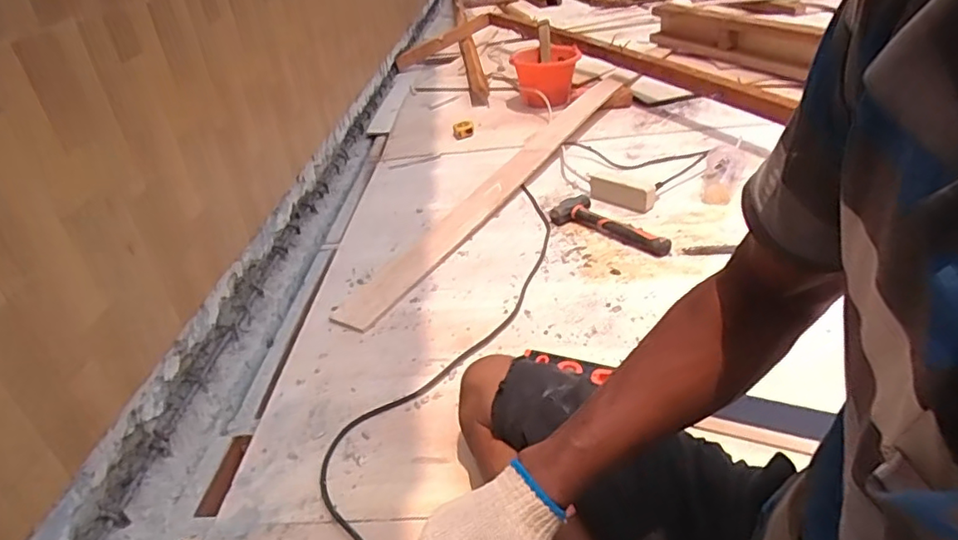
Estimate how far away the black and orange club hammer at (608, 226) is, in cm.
123.3
